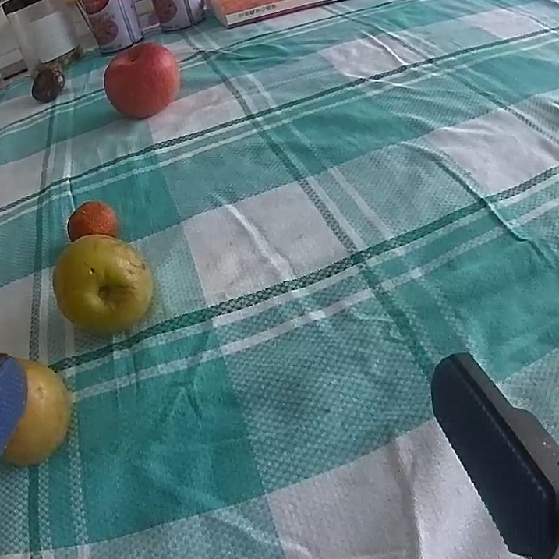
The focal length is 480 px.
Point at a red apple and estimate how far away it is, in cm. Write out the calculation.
Position in the image: (143, 77)
Edge pixels: (108, 98), (176, 62)
Size in the image = sqrt((176 - 108)^2 + (98 - 62)^2) = 77 px
True size ≈ 6.6 cm
Depth = focal length * true size / size in the image = 480 * 6.6 / 77 = 41.1 cm
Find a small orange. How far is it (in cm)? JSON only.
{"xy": [91, 218], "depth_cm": 27.9}
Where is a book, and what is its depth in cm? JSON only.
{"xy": [238, 0], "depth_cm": 56.5}
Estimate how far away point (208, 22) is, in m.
0.592
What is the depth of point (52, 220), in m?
0.326
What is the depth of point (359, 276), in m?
0.228
